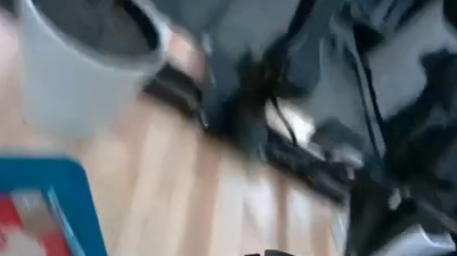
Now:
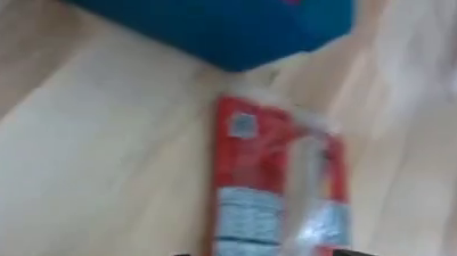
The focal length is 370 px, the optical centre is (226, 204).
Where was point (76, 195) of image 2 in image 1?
out of view
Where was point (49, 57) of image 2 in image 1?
out of view
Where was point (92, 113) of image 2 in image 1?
out of view
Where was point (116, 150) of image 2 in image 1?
out of view
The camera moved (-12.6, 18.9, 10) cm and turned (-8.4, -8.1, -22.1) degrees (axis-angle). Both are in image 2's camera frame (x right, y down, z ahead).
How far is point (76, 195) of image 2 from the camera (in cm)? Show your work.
Same point in image 1: out of view, so can't triangulate
Estimated depth: about 15.6 cm
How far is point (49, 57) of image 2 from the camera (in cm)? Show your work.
Same point in image 1: out of view, so can't triangulate
Estimated depth: about 15.9 cm
